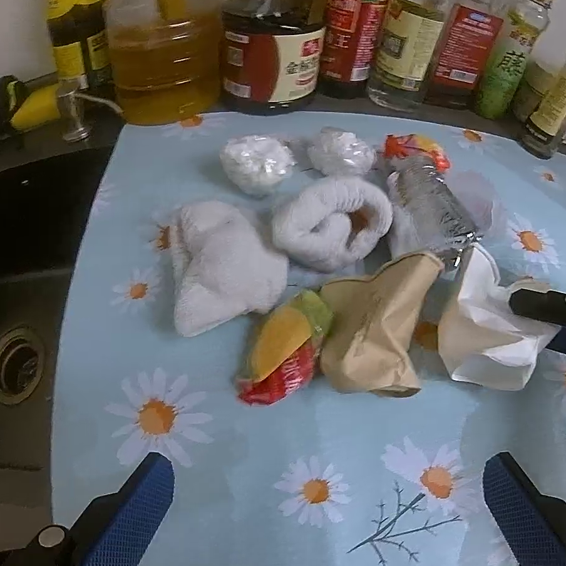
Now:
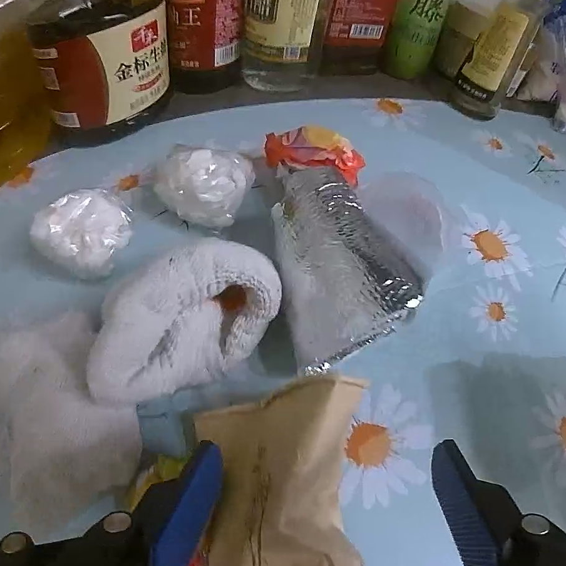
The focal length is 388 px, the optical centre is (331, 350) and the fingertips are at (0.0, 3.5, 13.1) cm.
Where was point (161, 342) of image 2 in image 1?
[318, 225]
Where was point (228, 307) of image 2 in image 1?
[355, 225]
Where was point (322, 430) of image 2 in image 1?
[413, 281]
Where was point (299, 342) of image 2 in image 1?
[395, 253]
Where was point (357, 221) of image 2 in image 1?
[443, 189]
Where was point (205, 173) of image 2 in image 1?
[349, 146]
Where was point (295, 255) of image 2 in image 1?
[400, 204]
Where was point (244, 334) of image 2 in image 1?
[363, 241]
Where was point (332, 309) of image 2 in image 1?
[420, 233]
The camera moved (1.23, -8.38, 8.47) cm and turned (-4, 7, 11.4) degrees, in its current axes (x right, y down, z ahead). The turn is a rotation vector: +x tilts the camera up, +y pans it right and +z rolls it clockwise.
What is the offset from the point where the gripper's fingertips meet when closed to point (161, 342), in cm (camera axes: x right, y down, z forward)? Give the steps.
Match in image 1: (318, 225)
Lens distortion: significant, but it mostly cancels in the depth
Without the rotation = (318, 225) rotated by (4, -7, -11.4) degrees = (241, 202)
Disparity in y = 202 − 342 = -140 px
Pixels from centre = 202 − 350 = -148 px
Depth = (focal length × move down − pixels from centre × move ahead) ÷ disparity = (388 × (-8.38) − (-148) × 8.47) ÷ (-140) = (-3251.44 − (-1253.56)) ÷ (-140) = -1997.88 ÷ (-140) = 14.3 cm
Right of the camera ≈ -6.7 cm
Down from the camera ≈ -0.3 cm
Offset = (right, down, depth) − fingertips = (-6.7, -0.3, 14.3) − (0.0, 3.5, 13.1) = (-6.7, -3.8, 1.2) cm
Would closing now pinch that exact spot? no
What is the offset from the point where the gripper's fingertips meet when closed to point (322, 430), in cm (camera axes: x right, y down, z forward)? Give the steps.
Match in image 1: (413, 281)
Lens distortion: small
Without the rotation = (413, 281) rotated by (4, -7, -11.4) degrees = (348, 244)
Disparity in y = 244 − 430 = -186 px
Pixels from centre = 244 − 350 = -106 px
Depth = (focal length × move down − pixels from centre × move ahead) ÷ disparity = (388 × (-8.38) − (-106) × 8.47) ÷ (-186) = (-3251.44 − (-897.82)) ÷ (-186) = -2353.62 ÷ (-186) = 12.7 cm
Right of the camera = (x − centre x) × depth ÷ focal length = (322 − 331) × 12.7 ÷ 388 = -0.3 cm
Down from the camera = (y − centre y) × depth ÷ focal length = (430 − 350) × 12.7 ÷ 388 = 2.6 cm
Offset = (right, down, depth) − fingertips = (-0.3, 2.6, 12.7) − (0.0, 3.5, 13.1) = (-0.3, -0.9, -0.4) cm
Would closing now pinch that exact spot? yes
